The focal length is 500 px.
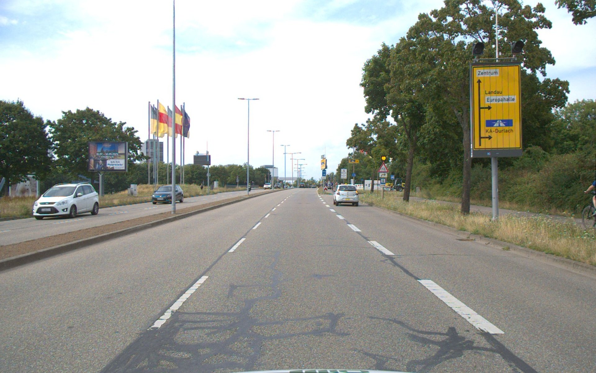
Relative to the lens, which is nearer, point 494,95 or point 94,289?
point 94,289

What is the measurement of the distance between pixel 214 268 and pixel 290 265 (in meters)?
1.46

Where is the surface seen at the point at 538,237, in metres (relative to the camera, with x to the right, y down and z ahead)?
(5.93, 1.28, 12.60)

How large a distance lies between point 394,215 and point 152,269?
1882 cm

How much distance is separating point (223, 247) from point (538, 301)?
24.8 feet

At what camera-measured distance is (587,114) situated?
76.7 meters

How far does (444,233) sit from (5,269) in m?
13.0

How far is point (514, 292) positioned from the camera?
24.8 feet

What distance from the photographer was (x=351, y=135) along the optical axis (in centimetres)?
5738

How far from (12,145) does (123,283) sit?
7049cm

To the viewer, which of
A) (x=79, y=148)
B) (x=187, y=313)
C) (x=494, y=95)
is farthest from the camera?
(x=79, y=148)

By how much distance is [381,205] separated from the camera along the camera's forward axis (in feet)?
111

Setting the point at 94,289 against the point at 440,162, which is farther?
the point at 440,162

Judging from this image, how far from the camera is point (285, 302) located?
6761 millimetres

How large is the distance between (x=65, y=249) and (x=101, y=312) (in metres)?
5.49

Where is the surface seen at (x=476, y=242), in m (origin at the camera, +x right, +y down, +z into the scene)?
(4.91, 1.61, 14.21)

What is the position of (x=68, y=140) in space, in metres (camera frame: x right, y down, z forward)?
(-33.20, -5.77, 71.07)

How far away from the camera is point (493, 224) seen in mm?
15606

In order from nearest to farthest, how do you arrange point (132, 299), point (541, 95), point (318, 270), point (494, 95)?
point (132, 299) < point (318, 270) < point (494, 95) < point (541, 95)

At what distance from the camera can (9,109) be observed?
228 ft

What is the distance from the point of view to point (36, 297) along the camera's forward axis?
22.6ft

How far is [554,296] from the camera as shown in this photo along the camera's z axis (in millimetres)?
7258

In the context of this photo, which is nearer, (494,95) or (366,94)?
(494,95)
